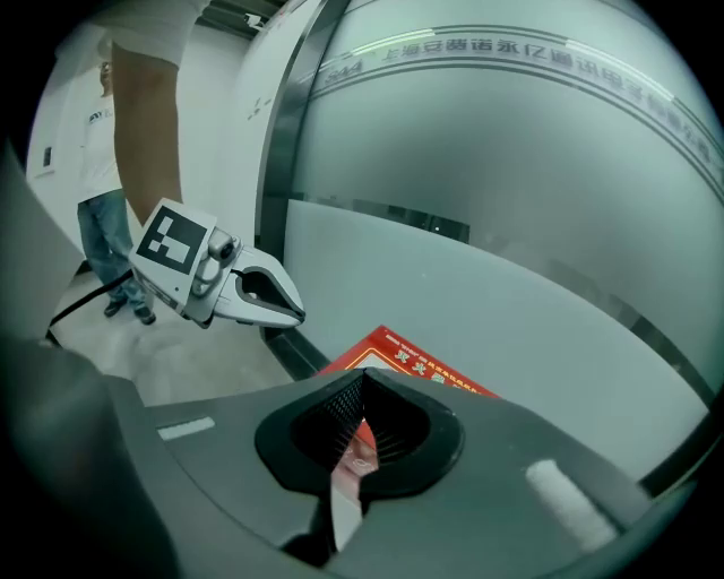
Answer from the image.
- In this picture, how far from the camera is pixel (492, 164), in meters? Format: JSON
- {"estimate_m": 0.235}
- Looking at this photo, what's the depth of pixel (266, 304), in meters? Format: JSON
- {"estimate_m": 0.174}
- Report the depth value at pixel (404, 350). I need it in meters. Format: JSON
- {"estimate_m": 0.283}
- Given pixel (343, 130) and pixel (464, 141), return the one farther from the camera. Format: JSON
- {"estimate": "pixel (343, 130)"}
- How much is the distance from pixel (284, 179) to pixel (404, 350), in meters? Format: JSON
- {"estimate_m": 0.748}
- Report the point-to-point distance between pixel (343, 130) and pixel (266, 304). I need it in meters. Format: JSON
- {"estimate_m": 0.547}
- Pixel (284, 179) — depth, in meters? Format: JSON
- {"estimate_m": 0.600}
